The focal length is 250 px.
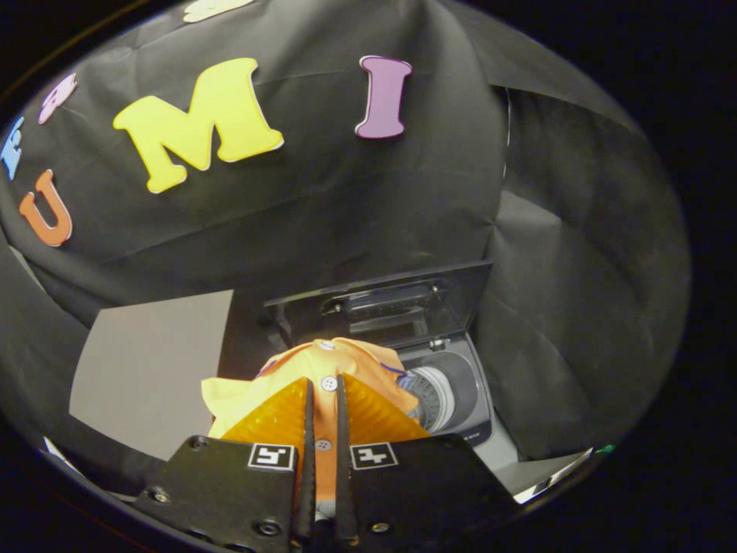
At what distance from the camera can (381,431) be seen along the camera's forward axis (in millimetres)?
79

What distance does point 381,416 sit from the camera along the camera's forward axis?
89 mm

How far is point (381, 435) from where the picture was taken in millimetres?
76

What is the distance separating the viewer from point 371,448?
60mm

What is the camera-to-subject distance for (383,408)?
9.5cm

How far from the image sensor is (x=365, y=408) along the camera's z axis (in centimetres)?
9.5

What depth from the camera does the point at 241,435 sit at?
0.066 m

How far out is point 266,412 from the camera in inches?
3.33

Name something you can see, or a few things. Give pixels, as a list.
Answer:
- washing machine [470, 418]
- orange shirt [322, 364]
- pale round drum [436, 395]
- flat grey board [152, 369]
